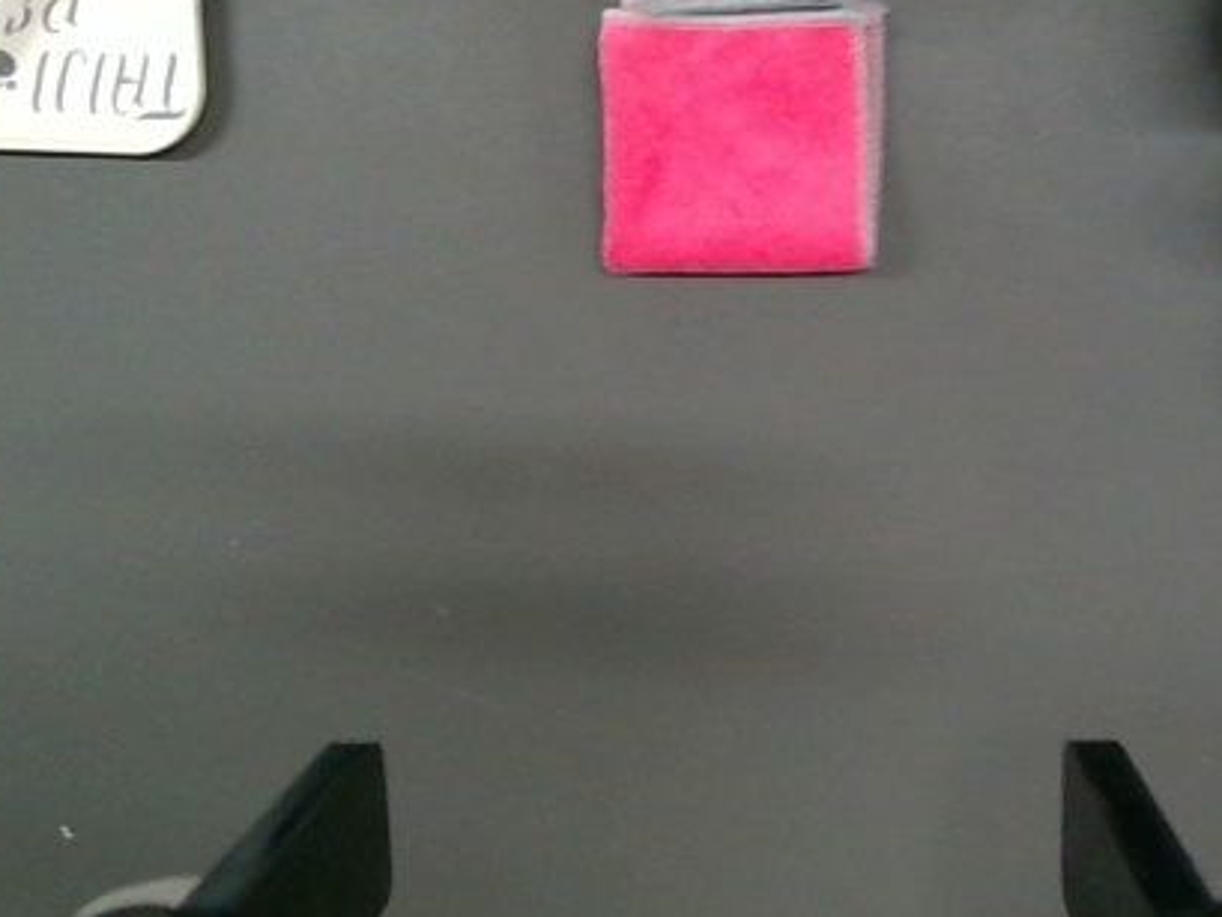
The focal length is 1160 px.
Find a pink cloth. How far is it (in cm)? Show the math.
Position in the image: (742, 100)
Edges: (605, 134), (879, 134)
Span in pixels = 879 − 605 = 274 px
Actual span ≈ 12.0 cm
Distance = focal length × actual span ÷ span in pixels = 1160 × 12.0 ÷ 274 = 50.8 cm
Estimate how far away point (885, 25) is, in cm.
50.8
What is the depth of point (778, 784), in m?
0.57
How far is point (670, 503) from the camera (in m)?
0.56
